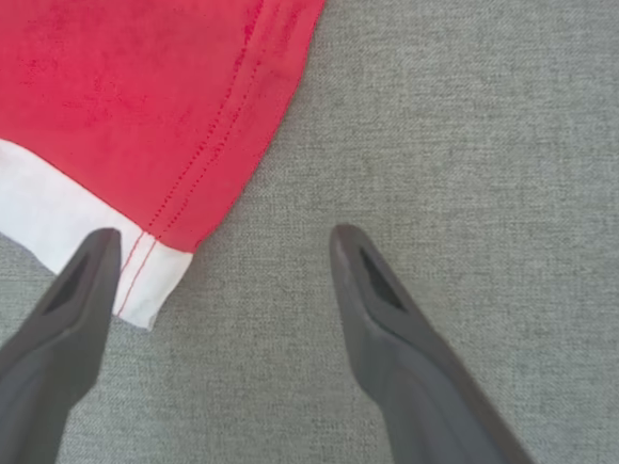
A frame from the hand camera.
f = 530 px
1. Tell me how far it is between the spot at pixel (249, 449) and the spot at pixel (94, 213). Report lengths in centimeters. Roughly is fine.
9
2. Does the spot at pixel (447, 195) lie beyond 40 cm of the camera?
No.
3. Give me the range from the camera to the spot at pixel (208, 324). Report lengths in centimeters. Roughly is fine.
16
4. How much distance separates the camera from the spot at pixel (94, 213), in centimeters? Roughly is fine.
17
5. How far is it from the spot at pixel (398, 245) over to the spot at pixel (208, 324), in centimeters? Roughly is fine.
6
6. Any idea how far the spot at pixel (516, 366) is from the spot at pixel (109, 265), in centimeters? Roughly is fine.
12
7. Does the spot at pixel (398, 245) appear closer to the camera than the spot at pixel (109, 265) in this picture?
No.
